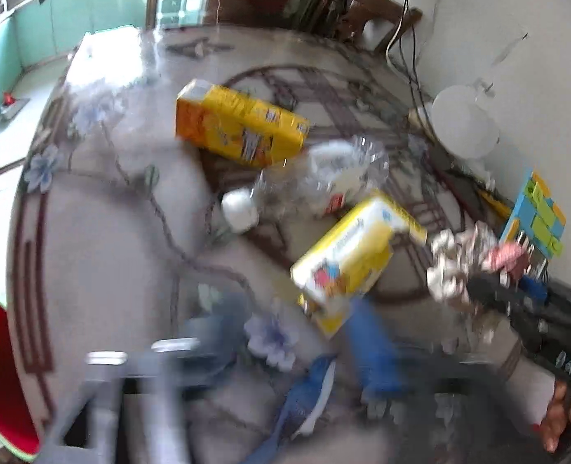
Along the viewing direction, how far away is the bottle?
approximately 220 millimeters

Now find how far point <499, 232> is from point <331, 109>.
approximately 419 millimeters

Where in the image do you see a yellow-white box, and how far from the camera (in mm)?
<354, 257>, 185 millimeters

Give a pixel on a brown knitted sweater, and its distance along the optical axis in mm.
I'd need a view that shows the brown knitted sweater, and this one doesn't.

